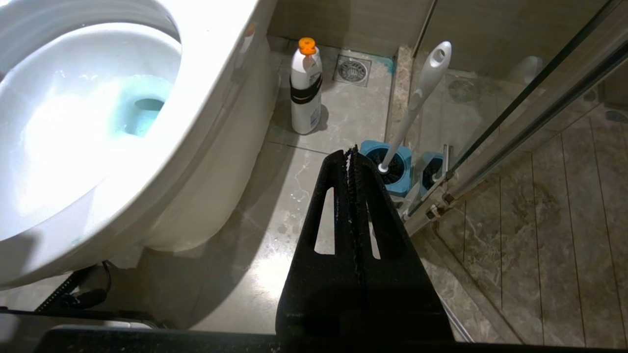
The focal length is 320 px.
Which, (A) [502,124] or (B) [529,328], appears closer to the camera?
(A) [502,124]

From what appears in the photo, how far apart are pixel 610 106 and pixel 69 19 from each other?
1.258 metres

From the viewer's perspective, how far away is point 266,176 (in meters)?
0.769

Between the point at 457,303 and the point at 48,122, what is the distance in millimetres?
780

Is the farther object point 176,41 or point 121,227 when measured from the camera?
point 176,41

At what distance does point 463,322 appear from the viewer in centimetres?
60.3

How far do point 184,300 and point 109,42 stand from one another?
19.56 inches

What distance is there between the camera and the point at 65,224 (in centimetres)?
29.9

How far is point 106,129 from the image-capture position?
0.536 metres

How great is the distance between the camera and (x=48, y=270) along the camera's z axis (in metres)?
0.294

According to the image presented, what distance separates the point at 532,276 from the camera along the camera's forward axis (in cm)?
67.3

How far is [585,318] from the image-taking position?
0.632 meters

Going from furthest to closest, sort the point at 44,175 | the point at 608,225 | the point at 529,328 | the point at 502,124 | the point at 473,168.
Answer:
the point at 608,225 → the point at 529,328 → the point at 44,175 → the point at 473,168 → the point at 502,124

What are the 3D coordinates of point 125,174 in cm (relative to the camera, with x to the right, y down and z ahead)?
(-19.5, -0.3, 32.5)

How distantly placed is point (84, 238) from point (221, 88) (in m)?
0.223

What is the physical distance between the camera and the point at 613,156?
81.6 cm

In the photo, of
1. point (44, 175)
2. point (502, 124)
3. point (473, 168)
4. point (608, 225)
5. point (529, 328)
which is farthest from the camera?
point (608, 225)

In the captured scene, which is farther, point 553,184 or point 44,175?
point 553,184

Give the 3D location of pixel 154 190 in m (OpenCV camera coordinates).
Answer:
(-0.172, 0.014, 0.338)

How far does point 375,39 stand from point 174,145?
2.381 feet

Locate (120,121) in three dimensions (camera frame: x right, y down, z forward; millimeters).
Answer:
(-343, -100, 557)

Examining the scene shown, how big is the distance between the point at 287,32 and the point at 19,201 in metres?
0.748

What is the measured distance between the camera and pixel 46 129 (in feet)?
1.589
